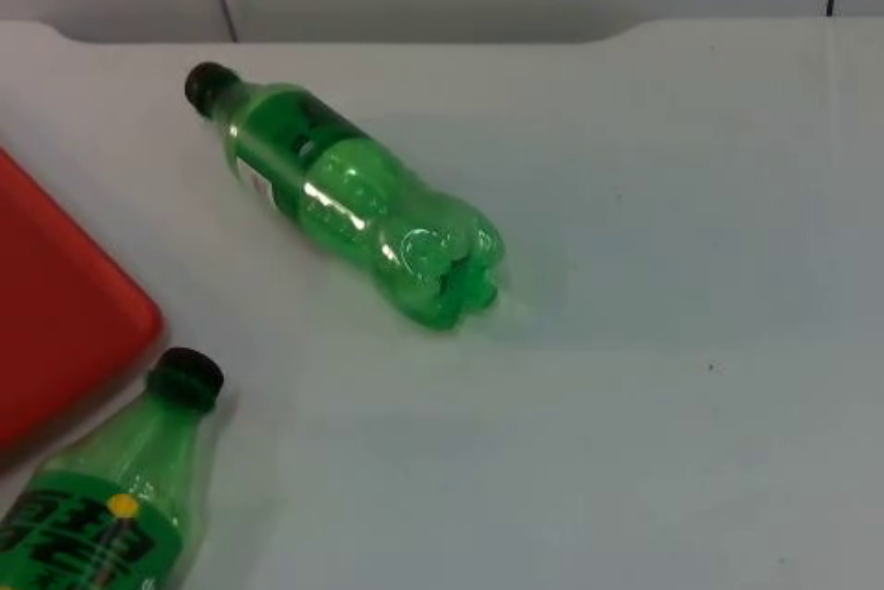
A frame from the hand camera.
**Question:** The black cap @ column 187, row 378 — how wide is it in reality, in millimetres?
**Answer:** 29 mm

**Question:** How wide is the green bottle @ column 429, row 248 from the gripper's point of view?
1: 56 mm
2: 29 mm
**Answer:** 1

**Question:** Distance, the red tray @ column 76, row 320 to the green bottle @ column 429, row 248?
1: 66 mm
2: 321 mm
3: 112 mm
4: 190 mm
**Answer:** 4

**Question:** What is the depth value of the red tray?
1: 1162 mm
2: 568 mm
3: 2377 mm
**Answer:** 2

